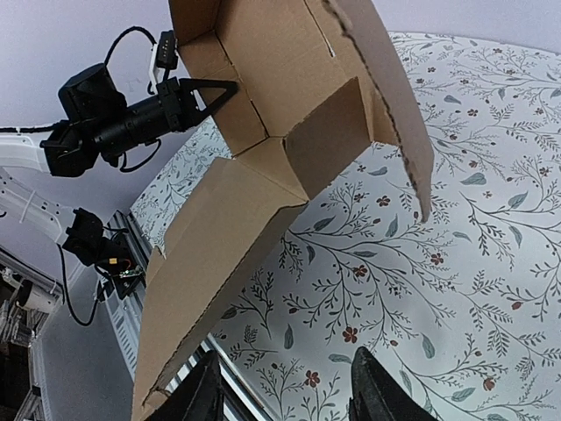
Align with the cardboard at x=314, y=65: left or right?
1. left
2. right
2. right

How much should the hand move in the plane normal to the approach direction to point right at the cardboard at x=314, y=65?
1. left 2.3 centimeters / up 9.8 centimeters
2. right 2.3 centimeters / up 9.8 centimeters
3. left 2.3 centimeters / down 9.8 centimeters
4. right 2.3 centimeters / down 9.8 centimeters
2. right 2.3 centimeters / up 9.8 centimeters

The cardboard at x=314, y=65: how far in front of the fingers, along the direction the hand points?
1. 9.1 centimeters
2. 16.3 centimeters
2. 16.3 centimeters

